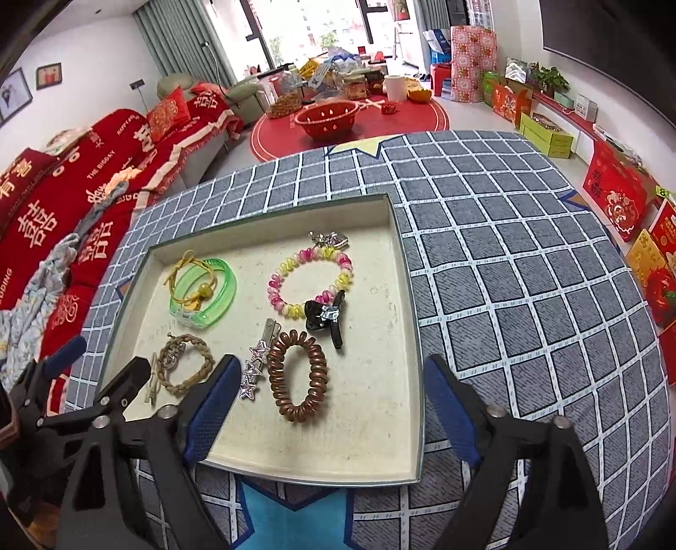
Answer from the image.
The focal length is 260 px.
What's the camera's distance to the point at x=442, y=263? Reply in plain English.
Estimated at 19.7 centimeters.
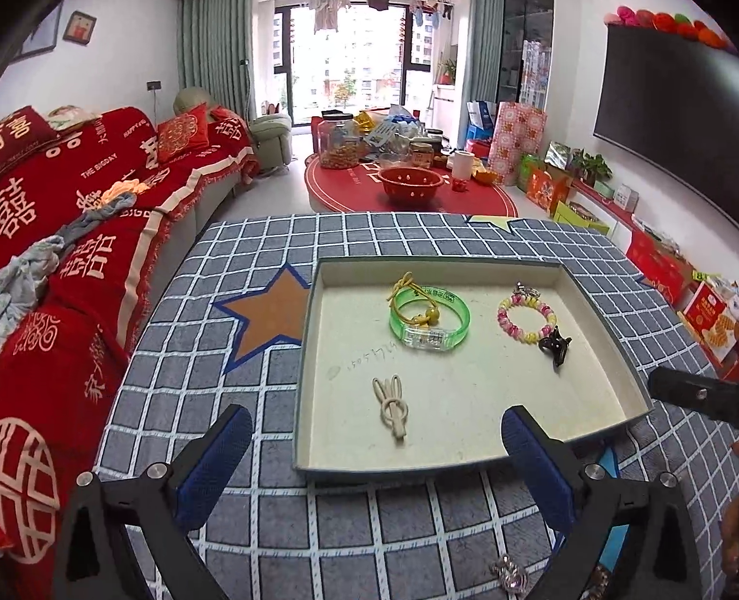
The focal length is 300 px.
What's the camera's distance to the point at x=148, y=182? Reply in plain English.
Estimated at 113.1 centimeters.
